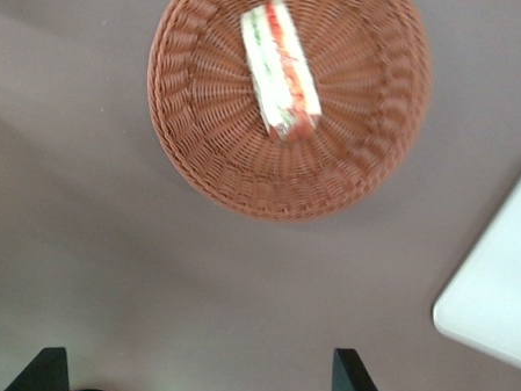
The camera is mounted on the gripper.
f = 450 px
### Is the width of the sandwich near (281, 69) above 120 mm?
no

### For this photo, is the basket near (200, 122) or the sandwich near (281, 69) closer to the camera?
That's the sandwich.

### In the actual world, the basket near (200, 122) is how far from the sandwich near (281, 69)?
5.4 in or so.

